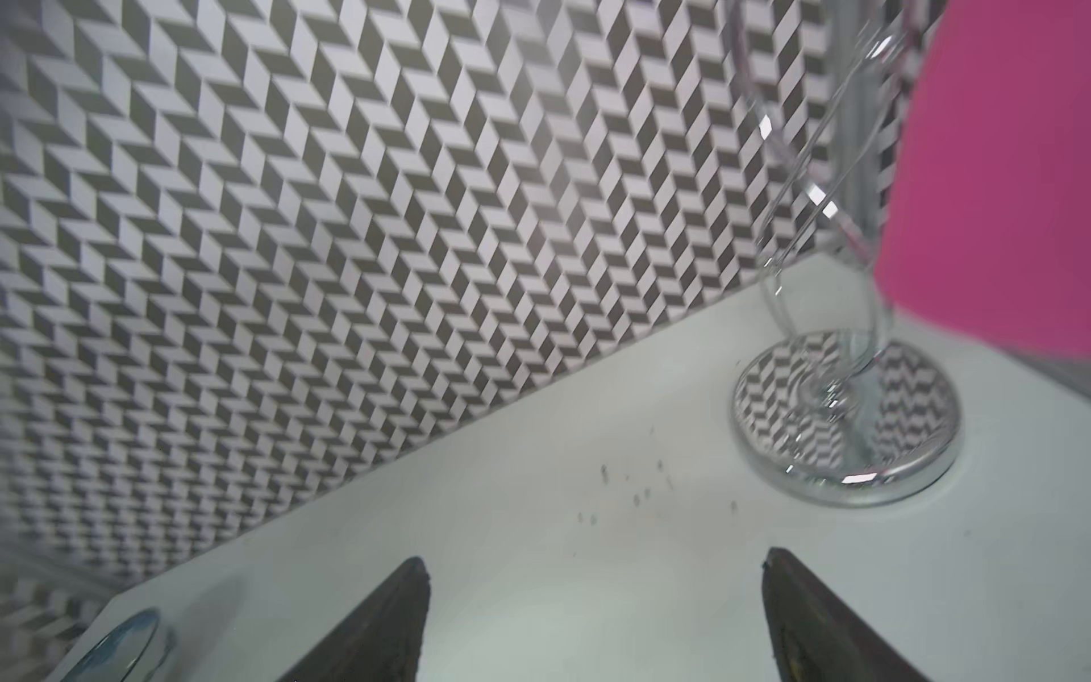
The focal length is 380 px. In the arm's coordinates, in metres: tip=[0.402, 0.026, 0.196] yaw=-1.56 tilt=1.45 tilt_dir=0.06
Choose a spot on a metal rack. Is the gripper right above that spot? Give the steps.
Metal rack: pixel (844, 425)
Where the gripper would land: below the image
Error right in the image ≈ 0.144 m
Error up in the image ≈ 0.151 m
Image right, in the arm's axes = (cos(yaw), sin(yaw)) = (cos(-1.56), sin(-1.56)) = (0.011, -1.000)
Image up, in the arm's axes = (-sin(yaw), cos(yaw)) = (1.000, 0.011)
Move = error right * image right + error up * image up = 0.144 * (0.011, -1.000) + 0.151 * (1.000, 0.011) = (0.153, -0.142) m
New position = tip + move = (0.402, 0.026) + (0.153, -0.142) = (0.555, -0.116) m
Distance to move = sqrt(0.153^2 + (-0.142)^2) = 0.209 m
Lined up (within 0.02 m)? 0.209 >= 0.02, so no
